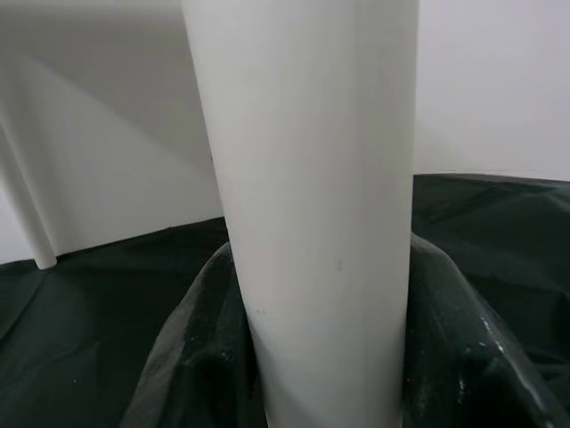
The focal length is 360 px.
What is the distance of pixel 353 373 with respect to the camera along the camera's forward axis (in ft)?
0.205

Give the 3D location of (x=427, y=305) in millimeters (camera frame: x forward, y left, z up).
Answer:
(60, -24, -16)

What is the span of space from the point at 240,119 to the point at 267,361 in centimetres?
4.3

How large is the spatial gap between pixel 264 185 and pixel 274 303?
20mm

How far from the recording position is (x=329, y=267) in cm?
5.7

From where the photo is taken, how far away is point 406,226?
0.061 metres

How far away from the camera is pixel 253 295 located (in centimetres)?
6.3

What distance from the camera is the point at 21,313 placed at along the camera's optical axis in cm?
34.5

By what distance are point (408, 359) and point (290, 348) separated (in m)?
0.022

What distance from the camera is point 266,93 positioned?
2.15 inches

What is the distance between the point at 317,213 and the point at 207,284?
2.7cm

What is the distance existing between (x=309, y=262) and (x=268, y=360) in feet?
0.073

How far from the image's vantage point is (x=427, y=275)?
6.5cm

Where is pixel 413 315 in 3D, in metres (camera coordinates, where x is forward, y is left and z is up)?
(0.064, -0.023, -0.019)

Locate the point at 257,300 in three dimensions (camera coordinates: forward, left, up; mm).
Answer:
(62, 5, -16)

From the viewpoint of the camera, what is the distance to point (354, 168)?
0.055 meters

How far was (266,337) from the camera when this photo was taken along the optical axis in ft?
0.210
